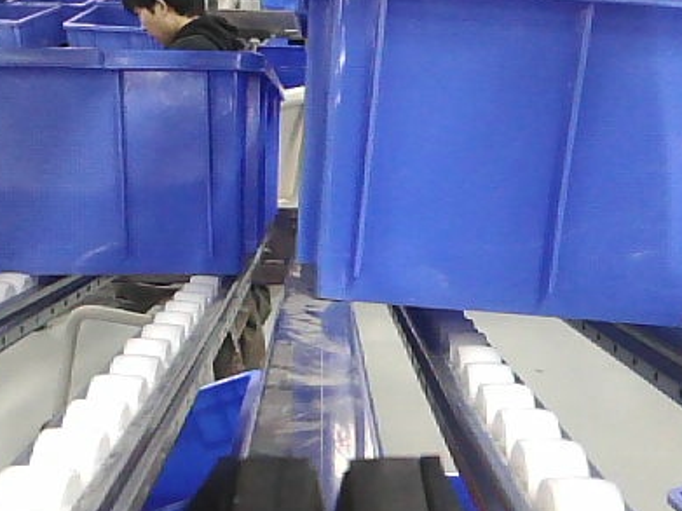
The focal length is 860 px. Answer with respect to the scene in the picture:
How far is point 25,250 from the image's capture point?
0.674 meters

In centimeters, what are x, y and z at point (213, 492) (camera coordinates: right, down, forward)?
(-1.4, 2.6, 9.4)

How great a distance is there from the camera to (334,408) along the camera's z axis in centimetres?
33.0

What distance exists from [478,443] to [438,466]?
0.272m

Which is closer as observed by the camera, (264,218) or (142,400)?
(142,400)

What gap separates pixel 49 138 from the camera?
2.150 ft

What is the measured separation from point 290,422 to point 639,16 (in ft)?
0.859

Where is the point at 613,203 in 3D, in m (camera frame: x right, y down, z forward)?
(0.142, -0.027, 0.457)

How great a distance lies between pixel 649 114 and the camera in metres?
0.442

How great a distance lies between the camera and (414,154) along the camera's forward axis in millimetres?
442

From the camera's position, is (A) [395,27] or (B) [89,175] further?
(B) [89,175]

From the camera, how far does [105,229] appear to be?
2.223 feet

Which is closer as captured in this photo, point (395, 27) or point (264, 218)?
point (395, 27)

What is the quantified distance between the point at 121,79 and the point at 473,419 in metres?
0.401

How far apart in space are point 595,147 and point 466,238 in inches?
3.13

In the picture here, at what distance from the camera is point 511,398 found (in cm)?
38.2

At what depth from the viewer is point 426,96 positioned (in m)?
0.432
